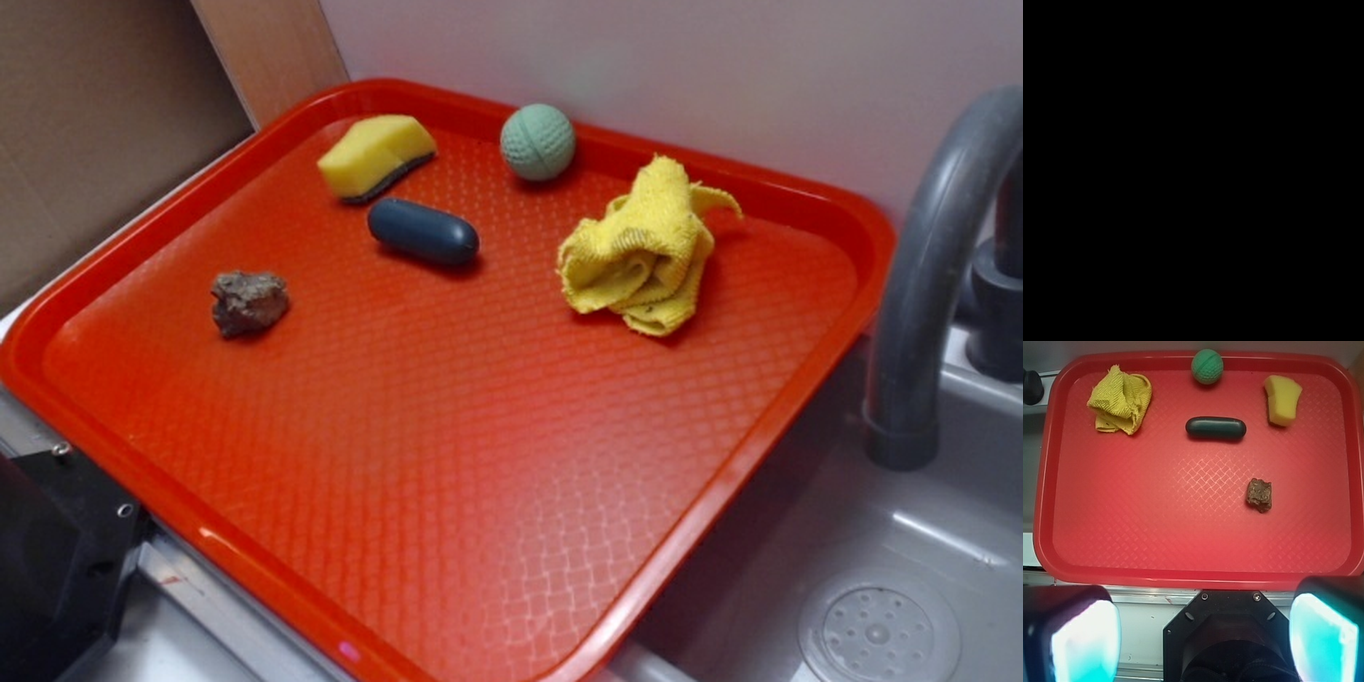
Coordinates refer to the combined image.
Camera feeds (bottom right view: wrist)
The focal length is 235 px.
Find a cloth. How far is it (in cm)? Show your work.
Location: (1121, 400)
Edge pixels: (1106, 432), (1130, 374)
Size in the image = √((1130 - 1106)² + (432 - 374)²) = 63 px
Real size ≈ 7.7 cm
Depth = focal length · real size / size in the image = 235 · 7.7 / 63 = 28.7 cm
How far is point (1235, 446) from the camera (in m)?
0.298
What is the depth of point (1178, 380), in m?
0.310
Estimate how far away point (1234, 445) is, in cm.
29.9
